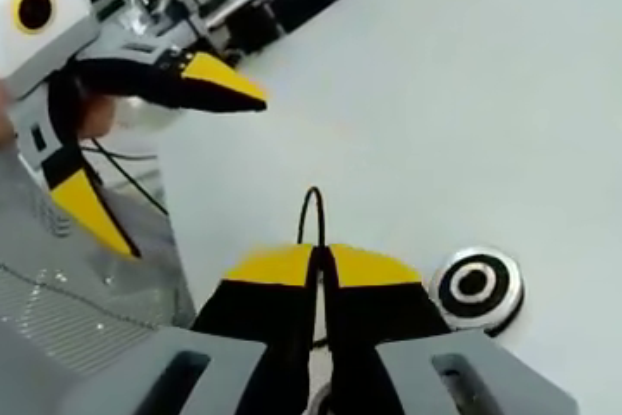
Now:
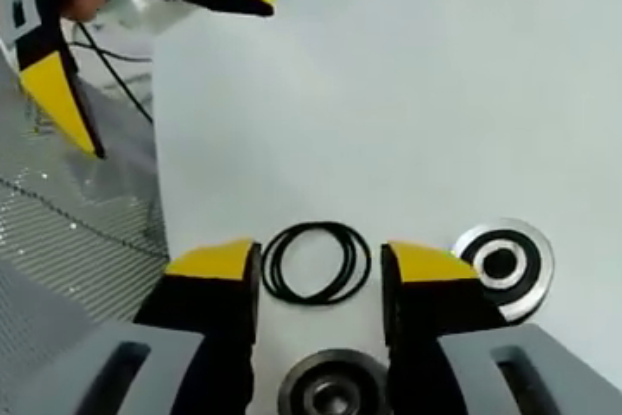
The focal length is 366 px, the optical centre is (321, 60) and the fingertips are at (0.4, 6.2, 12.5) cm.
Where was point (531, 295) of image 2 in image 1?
[500, 308]
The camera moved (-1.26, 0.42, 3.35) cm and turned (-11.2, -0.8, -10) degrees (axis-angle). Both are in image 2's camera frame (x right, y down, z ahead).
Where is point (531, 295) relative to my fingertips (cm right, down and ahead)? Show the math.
Match in image 1: (500, 308)
Lens distortion: too large to triangulate
Depth ≈ 8.9 cm
Right of the camera ≈ 7.1 cm
Down from the camera ≈ 7.9 cm
From the fingertips = (right, down, depth) − fingertips = (7.1, 7.9, 8.9) − (0.4, 6.2, 12.5) = (6.7, 1.7, -3.6) cm
If I closed now, would that point be between the fingertips? no
